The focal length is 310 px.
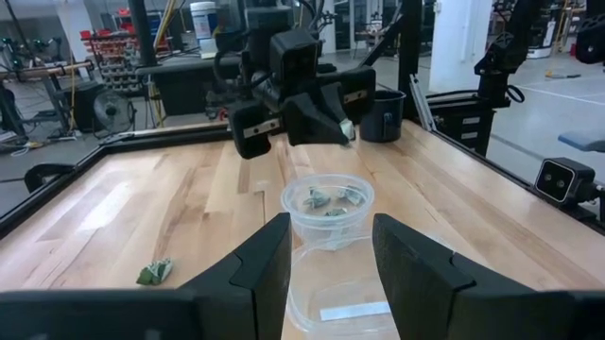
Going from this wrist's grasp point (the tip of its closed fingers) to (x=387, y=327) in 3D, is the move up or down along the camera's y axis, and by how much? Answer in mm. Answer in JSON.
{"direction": "down", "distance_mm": 111}

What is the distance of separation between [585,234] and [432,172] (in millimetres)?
207

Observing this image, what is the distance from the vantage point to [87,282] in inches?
12.99

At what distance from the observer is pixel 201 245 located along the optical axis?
37.7cm

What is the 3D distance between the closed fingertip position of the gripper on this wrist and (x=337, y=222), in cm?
22.6

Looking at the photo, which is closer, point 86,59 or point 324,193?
point 324,193

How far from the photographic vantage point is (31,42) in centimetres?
337.4

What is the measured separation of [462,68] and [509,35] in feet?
8.95

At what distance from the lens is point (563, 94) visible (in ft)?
10.11

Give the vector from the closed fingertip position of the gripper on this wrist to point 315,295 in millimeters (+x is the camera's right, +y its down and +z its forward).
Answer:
(0, 98, 185)

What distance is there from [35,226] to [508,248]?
24.53 inches

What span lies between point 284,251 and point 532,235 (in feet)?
1.22

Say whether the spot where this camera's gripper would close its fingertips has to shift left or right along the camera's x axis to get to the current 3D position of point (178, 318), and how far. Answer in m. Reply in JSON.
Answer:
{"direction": "left", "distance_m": 0.025}

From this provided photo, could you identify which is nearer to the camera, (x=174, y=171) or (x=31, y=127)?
(x=174, y=171)

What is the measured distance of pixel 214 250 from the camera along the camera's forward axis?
0.37 meters

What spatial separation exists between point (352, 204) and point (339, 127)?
14.8cm

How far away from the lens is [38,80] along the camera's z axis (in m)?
3.39

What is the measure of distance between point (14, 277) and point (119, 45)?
378.0cm

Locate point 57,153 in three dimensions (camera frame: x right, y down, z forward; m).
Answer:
(-2.348, -0.190, 2.866)

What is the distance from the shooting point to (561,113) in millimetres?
2704

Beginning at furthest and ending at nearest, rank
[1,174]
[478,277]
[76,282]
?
1. [1,174]
2. [76,282]
3. [478,277]

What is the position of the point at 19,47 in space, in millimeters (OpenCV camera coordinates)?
(-3144, -1386, 3339)

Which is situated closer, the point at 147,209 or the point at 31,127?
the point at 147,209

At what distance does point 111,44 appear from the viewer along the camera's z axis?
3332 millimetres

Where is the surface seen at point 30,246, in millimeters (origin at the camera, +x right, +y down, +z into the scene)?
(-361, 96, 399)

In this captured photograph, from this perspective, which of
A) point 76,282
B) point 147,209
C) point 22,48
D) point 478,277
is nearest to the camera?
point 478,277

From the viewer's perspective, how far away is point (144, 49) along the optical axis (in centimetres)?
99.6
